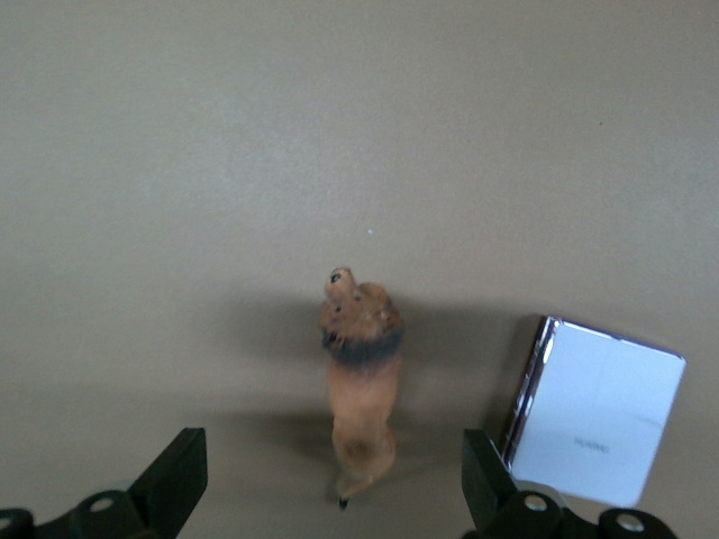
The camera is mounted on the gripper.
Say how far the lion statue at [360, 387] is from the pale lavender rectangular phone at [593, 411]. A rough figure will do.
Approx. 14 centimetres
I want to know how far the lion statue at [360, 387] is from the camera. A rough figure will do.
Approx. 17 centimetres
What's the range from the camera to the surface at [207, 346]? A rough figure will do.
Approx. 22 centimetres
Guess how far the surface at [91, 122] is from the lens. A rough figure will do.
Approx. 21 centimetres
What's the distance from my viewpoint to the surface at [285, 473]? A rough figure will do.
Approx. 23 centimetres
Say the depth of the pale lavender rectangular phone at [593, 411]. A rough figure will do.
Approx. 23 centimetres
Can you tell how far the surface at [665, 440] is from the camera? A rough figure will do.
Approx. 24 centimetres
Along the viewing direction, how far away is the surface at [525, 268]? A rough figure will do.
Approx. 23 centimetres
